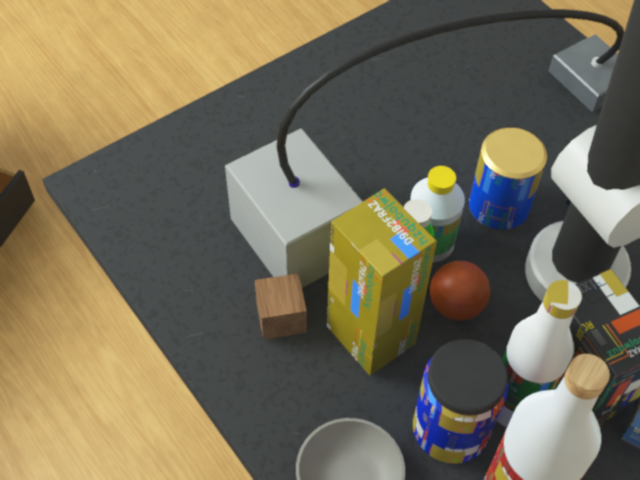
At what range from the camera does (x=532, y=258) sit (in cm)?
109.5

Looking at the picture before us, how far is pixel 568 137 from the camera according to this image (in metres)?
1.240

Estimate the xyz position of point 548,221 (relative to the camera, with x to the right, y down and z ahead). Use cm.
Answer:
(27.8, -2.3, 116.5)

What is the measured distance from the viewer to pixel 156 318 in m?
1.083

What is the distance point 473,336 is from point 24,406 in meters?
1.086

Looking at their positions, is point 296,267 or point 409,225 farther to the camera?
point 296,267

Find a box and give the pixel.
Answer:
(377, 279)

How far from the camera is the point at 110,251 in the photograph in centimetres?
113.3

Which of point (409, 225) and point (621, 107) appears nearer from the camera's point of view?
point (621, 107)

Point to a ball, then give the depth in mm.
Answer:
(459, 290), 1037 mm

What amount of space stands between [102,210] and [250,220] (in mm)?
203

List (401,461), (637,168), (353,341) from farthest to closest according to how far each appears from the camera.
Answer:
(353,341) → (401,461) → (637,168)

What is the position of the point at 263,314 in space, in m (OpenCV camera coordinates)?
(-0.061, 0.080, 1.032)

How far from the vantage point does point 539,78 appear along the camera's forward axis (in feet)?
4.257

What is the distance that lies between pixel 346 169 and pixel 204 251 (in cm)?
21.1

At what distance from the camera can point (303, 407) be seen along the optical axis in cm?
102.5

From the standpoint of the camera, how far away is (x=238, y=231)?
115.1 cm

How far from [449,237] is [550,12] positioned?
270 mm

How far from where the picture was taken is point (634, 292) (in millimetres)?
1111
